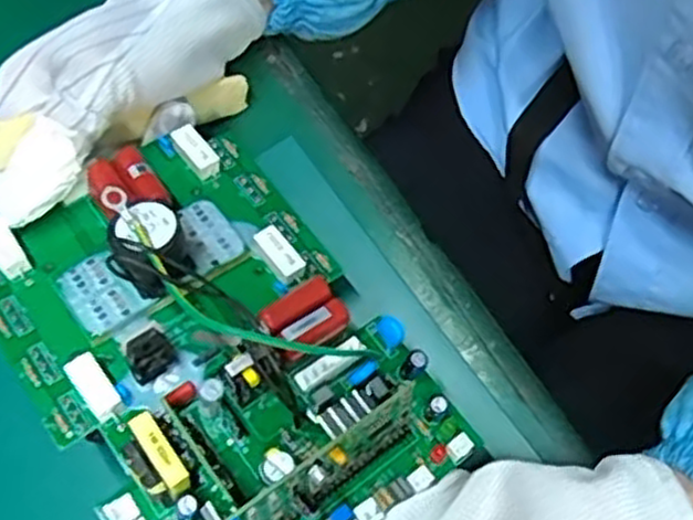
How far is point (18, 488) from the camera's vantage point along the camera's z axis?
1.063 ft

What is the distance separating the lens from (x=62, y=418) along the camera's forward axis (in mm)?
288

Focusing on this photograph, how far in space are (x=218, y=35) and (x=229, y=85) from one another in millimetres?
27

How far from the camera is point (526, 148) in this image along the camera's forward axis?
43.3cm

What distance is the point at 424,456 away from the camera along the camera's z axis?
0.948 ft

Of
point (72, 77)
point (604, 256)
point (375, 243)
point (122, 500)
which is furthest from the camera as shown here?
point (604, 256)

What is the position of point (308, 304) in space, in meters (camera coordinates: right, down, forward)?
(-0.013, 0.016, 0.297)

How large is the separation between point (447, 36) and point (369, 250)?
0.26 meters

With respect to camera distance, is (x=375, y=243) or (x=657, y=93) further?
(x=375, y=243)

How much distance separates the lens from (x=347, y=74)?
52.7 centimetres

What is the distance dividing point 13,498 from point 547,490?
19.9 centimetres

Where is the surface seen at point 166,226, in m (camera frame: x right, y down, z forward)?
(-0.062, -0.012, 0.290)

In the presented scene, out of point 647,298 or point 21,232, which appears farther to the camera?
point 647,298

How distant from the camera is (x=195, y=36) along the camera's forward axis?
0.34 metres

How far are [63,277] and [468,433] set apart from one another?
0.515ft

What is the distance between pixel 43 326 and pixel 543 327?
307 mm

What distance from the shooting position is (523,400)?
0.32 m

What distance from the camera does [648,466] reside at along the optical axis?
285 millimetres

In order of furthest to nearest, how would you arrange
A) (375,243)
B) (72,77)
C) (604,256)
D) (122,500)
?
(604,256)
(375,243)
(72,77)
(122,500)

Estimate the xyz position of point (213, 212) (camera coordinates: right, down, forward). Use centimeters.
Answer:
(-5.1, -1.9, 32.4)

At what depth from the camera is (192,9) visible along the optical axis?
0.33 meters

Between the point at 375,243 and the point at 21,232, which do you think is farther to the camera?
the point at 375,243

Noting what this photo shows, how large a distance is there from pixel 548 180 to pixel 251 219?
180mm
